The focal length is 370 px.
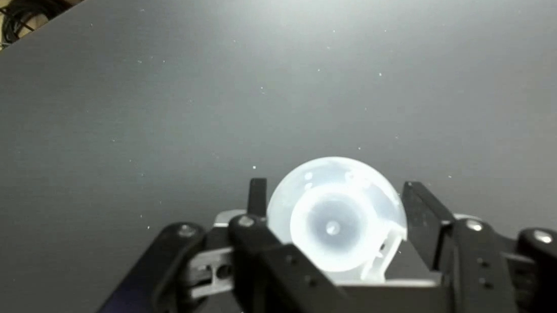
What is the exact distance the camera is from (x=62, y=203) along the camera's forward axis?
365 mm

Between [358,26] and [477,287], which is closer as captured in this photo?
[477,287]

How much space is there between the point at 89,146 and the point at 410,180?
1.020 feet

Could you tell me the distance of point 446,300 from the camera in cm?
9.1

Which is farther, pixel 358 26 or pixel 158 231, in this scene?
pixel 158 231

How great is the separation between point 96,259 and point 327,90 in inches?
11.22

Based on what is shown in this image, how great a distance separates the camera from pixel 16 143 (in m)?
0.36

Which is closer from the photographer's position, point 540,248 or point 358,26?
point 540,248

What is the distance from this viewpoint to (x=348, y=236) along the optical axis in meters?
0.16

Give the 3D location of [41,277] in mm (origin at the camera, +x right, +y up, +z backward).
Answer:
(-244, -125, -375)

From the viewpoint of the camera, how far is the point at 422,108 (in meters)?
0.35

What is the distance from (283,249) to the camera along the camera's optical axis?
0.10 metres

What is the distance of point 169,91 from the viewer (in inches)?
13.74

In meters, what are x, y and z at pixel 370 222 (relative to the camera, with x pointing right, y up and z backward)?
(0.039, -0.028, -0.158)

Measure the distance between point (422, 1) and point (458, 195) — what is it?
18.4cm

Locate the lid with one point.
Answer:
(328, 173)

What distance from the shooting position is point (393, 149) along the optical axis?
35.5 centimetres

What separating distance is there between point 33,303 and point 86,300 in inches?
2.23
